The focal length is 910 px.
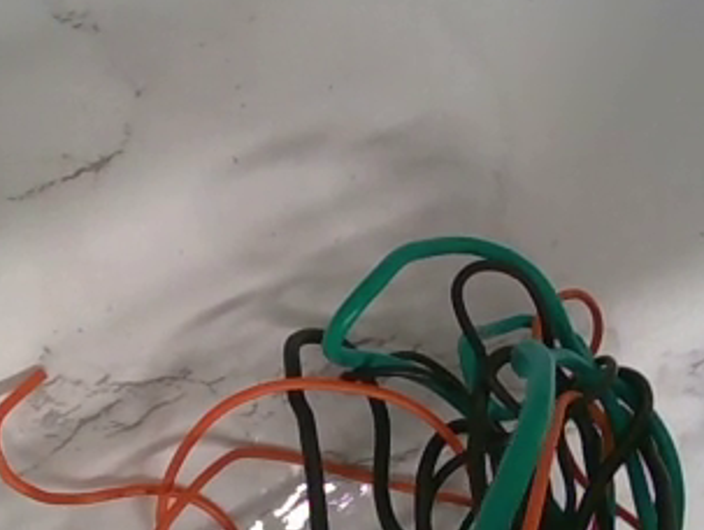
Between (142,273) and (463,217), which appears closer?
(142,273)

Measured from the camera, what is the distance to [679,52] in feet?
0.636

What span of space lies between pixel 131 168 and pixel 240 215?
2.0cm

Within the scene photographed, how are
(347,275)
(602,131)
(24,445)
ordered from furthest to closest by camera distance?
(602,131) > (347,275) > (24,445)

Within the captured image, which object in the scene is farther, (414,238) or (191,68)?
(414,238)

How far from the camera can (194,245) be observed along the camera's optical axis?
0.153 m

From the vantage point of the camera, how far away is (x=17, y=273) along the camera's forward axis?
14.1cm

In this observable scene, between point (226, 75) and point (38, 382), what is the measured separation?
0.193 feet

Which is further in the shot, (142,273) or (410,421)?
(410,421)

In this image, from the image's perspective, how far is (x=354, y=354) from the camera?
6.52 inches

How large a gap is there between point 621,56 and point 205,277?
0.096m

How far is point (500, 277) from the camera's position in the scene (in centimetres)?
18.1

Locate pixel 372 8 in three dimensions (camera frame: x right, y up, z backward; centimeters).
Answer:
(0.4, 4.5, -16.2)

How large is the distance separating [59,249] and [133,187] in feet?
0.051

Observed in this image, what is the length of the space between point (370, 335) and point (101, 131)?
0.061 meters

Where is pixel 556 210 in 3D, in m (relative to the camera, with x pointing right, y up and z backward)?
(0.041, 0.011, -0.185)

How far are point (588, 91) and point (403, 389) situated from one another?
0.230 feet

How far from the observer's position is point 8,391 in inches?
5.61

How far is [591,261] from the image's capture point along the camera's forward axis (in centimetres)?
19.1

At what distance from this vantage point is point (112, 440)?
15.1 centimetres

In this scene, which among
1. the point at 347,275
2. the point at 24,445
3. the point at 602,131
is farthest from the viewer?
the point at 602,131

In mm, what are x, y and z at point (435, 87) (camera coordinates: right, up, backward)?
(15, 32, -170)

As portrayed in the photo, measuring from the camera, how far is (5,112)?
0.453 ft
